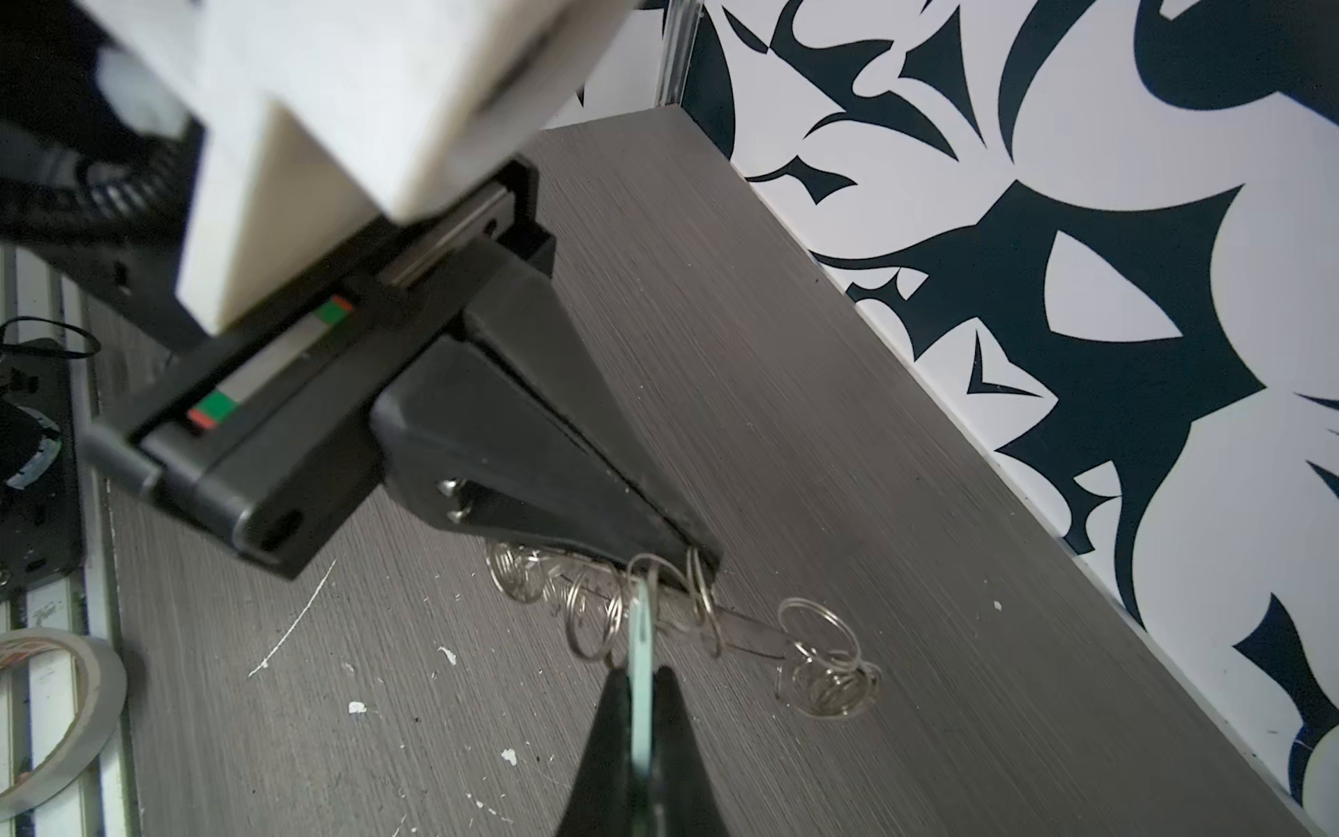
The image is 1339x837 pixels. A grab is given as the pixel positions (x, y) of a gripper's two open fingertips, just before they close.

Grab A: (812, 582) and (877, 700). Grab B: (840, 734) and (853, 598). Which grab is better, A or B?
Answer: B

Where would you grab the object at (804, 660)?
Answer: [[798, 587], [859, 723]]

